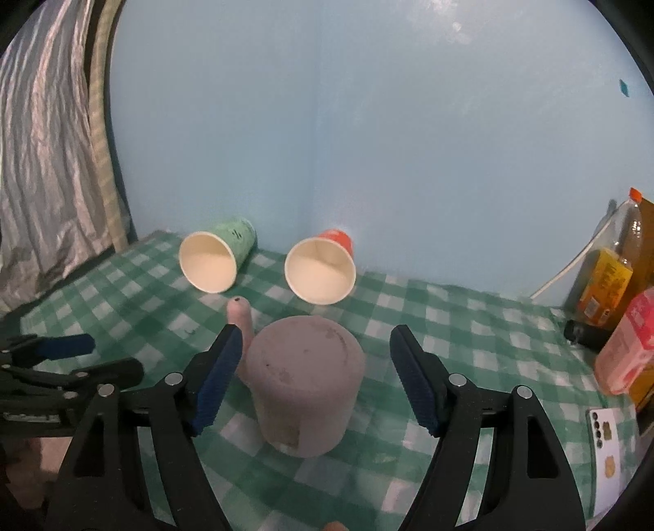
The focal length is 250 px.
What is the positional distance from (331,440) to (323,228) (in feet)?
0.994

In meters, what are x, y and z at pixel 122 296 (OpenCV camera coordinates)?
(-0.287, 0.047, 0.290)

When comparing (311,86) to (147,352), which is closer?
(147,352)

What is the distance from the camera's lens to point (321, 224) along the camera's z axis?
1.271 ft

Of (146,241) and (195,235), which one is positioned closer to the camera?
(195,235)

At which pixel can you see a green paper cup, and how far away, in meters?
(217, 257), 0.349 meters

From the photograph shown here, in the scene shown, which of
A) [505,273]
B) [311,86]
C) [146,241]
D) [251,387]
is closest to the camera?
[251,387]

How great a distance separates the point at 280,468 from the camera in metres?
0.141

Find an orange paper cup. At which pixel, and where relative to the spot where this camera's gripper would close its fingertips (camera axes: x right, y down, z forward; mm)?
[323,271], offset (8, -27, 231)

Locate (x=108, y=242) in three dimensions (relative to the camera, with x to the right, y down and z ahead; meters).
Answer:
(-0.521, -0.056, 0.467)

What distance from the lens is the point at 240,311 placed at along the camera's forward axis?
0.544 feet

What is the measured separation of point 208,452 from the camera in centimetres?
14.3

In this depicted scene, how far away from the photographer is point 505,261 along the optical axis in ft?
1.038

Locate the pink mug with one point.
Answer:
(305, 383)

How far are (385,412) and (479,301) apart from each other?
0.817 feet

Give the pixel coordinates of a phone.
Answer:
(608,432)

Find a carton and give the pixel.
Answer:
[612, 294]

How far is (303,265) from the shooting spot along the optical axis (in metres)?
0.339

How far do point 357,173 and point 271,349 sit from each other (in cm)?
27.7

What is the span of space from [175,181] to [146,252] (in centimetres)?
15.1

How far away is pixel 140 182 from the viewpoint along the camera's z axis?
460 millimetres

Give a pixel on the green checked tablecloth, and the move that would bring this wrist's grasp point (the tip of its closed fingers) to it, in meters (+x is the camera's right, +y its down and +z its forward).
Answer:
(470, 338), offset (0.190, 0.056, 0.136)

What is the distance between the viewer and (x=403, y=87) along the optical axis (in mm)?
253
